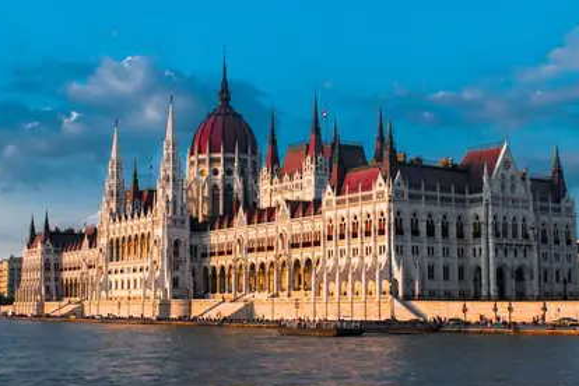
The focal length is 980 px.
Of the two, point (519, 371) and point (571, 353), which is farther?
point (571, 353)

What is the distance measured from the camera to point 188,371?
58.4 meters

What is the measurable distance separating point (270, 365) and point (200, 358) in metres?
9.33

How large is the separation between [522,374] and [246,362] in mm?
18463

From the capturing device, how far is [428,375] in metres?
53.8

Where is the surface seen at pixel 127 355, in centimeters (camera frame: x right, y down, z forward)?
(-1227, 1238, 7332)

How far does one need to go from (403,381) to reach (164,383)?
1254 centimetres

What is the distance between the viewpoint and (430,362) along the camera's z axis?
61864 mm

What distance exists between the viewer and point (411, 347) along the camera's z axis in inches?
3061

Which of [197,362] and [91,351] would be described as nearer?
[197,362]

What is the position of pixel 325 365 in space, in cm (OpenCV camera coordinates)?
(222, 1076, 6055)

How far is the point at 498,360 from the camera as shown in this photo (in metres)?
63.3

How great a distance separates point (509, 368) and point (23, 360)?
114 feet

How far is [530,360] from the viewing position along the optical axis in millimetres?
62921

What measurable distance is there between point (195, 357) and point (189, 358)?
4.64 feet

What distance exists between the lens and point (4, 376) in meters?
56.2

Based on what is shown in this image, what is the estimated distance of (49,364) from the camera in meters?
65.6

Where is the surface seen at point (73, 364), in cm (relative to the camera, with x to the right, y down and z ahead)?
(-1458, 1157, 6499)

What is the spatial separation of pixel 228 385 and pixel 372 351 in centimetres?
2647

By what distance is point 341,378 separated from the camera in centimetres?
5240
